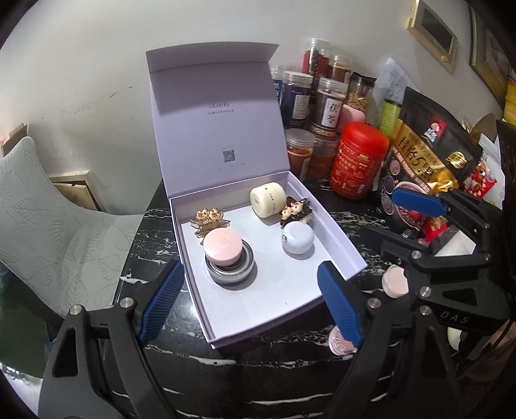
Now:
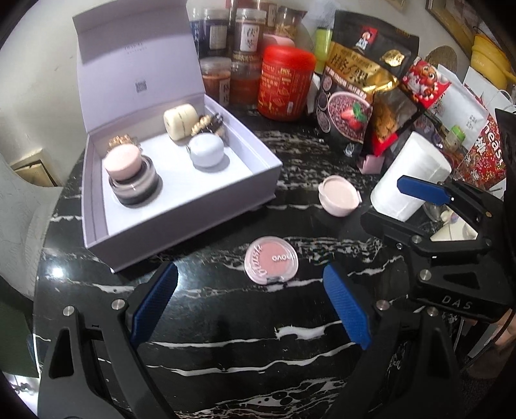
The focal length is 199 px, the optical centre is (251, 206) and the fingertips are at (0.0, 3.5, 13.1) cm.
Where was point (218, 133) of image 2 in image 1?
[305, 219]
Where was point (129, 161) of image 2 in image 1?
[234, 253]
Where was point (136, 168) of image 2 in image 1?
[238, 257]
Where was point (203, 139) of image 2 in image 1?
[298, 230]
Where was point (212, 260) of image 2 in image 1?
[304, 339]
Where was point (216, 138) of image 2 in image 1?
[308, 228]
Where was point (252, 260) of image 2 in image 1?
[335, 339]
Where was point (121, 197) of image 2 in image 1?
[218, 279]
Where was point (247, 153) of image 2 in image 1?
[334, 247]
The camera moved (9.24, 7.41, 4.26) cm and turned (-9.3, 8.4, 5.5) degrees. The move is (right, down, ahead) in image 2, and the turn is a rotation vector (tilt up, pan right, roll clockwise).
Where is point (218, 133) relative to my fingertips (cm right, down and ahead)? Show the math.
In image 1: (305, 219)
Lens distortion: too large to triangulate
Depth: about 28.5 cm
Right of the camera: about -5.1 cm
Down from the camera: about -11.1 cm
Offset = (right, down, depth) - fingertips = (-5.1, -11.1, 28.5) - (0.0, 3.5, 13.1) = (-5.1, -14.6, 15.4) cm
Between the fingers? no
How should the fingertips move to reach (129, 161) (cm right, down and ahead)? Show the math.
In image 1: (234, 253)
Lens distortion: too large to triangulate
Depth: about 19.9 cm
Right of the camera: about -14.5 cm
Down from the camera: about -5.4 cm
Offset = (right, down, depth) - fingertips = (-14.5, -5.4, 19.9) - (0.0, 3.5, 13.1) = (-14.5, -8.9, 6.8) cm
Between the fingers? no
